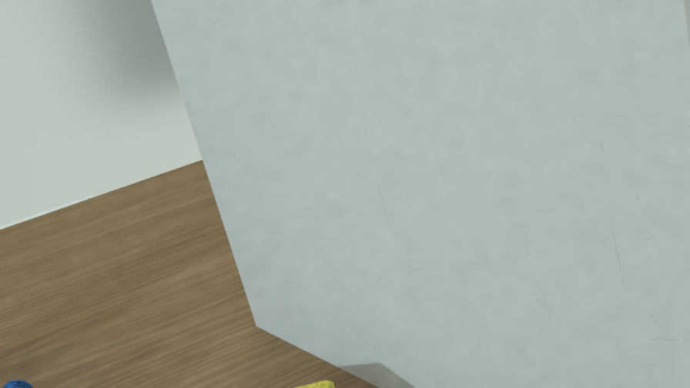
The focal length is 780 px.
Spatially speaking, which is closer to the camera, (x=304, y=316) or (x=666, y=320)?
(x=666, y=320)

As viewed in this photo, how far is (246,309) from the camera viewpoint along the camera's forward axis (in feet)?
1.820

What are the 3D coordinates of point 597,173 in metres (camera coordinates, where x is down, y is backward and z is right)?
(-0.006, -0.240, 0.077)

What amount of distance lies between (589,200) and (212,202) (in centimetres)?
65.1

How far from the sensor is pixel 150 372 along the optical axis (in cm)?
49.9

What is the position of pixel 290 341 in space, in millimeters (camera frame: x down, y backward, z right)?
(92, -486, -34)

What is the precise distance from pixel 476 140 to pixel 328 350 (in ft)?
0.682

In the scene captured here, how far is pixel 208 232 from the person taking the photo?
754 mm

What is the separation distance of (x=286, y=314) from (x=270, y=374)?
3.8 cm

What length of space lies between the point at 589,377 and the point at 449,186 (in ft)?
0.281

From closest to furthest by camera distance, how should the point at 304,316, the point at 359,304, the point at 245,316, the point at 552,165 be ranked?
the point at 552,165
the point at 359,304
the point at 304,316
the point at 245,316

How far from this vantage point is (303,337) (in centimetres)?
46.7

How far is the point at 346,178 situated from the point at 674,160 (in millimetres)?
170

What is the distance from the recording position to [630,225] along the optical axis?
0.237 metres

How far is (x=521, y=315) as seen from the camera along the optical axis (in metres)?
0.295

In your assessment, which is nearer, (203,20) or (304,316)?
(203,20)

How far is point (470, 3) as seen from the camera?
255mm

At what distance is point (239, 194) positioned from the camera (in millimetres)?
465

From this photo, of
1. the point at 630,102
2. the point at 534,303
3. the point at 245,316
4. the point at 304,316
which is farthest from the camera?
the point at 245,316

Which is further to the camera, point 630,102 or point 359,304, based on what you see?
point 359,304

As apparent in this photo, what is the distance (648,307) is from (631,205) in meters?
0.035

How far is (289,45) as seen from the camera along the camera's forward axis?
0.355 meters

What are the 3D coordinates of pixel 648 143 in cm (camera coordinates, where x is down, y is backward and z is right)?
(-1.4, -22.0, 8.6)
